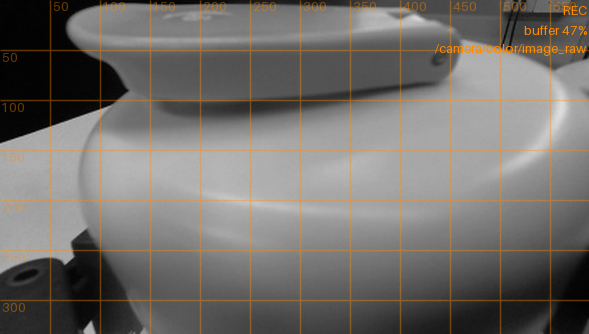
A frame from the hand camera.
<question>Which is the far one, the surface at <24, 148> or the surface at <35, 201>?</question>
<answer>the surface at <24, 148></answer>
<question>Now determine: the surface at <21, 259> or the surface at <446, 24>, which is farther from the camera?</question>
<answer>the surface at <446, 24></answer>
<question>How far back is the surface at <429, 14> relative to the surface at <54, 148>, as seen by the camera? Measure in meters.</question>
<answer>about 0.833 meters</answer>
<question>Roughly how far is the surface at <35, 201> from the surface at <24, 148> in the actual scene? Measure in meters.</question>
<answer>about 0.115 meters</answer>
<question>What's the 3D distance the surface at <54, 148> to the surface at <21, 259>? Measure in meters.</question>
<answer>about 0.155 meters</answer>
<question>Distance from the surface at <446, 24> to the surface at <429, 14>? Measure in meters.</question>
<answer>about 0.071 meters</answer>
